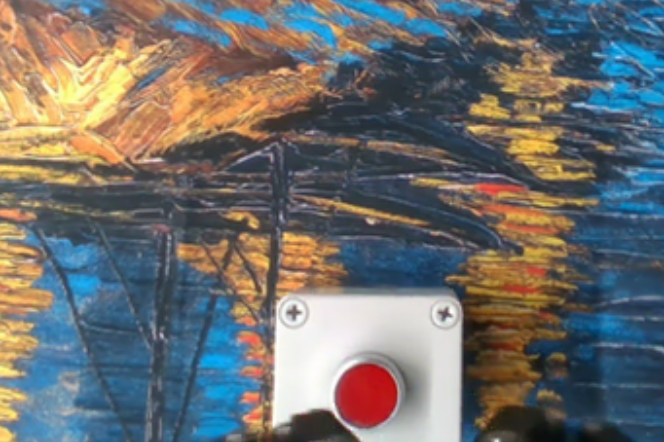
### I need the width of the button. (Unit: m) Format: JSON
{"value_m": 0.023}

